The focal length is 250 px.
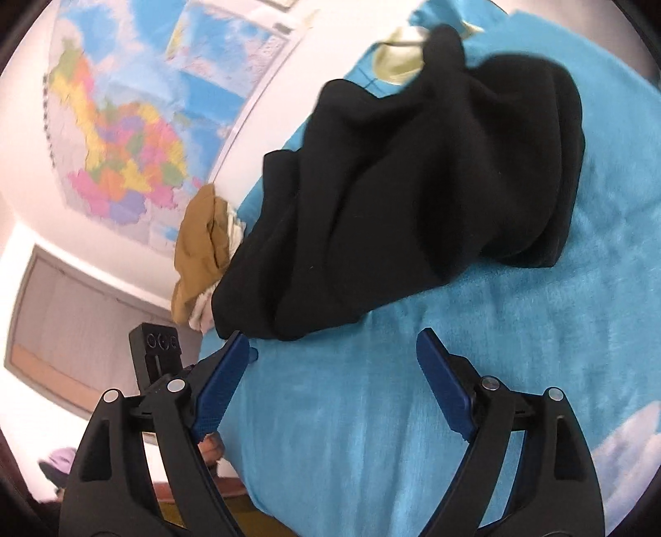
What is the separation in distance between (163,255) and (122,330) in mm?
813

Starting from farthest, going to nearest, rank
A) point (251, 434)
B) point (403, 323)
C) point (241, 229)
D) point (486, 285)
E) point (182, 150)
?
point (241, 229) → point (182, 150) → point (251, 434) → point (403, 323) → point (486, 285)

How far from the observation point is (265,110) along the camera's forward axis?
1.140 ft

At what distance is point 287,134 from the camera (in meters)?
0.389

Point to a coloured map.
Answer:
(124,136)

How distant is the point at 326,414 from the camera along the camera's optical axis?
15.2 centimetres

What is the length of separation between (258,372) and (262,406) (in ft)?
0.139

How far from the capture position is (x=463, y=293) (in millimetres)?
110

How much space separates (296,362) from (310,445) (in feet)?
0.245

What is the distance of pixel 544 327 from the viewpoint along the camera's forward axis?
7.0 centimetres

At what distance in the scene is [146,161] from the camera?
0.431 metres

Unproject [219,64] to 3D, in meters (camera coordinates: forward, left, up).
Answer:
(0.267, 0.167, 0.307)

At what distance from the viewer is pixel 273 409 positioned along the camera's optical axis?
0.674 ft

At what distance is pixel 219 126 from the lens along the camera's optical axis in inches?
14.68

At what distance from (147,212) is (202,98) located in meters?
0.435

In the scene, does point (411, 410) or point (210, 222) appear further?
point (210, 222)

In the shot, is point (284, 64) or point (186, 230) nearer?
point (284, 64)

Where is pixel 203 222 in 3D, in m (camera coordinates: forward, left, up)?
(0.435, 0.237, 0.085)
